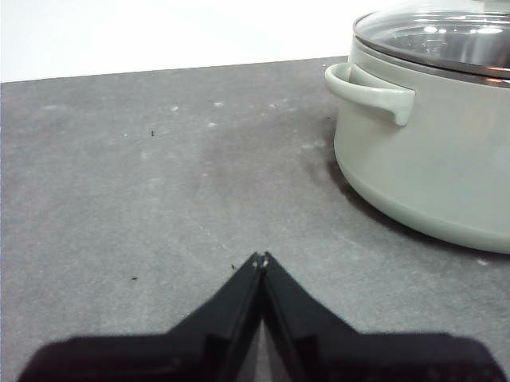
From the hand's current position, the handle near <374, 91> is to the right.
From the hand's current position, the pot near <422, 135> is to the right.
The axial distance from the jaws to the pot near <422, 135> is 13 cm.
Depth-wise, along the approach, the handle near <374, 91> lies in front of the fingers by 13 cm.
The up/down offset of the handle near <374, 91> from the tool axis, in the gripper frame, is 5 cm up.
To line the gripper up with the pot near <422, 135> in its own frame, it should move 11 cm right and 2 cm up.
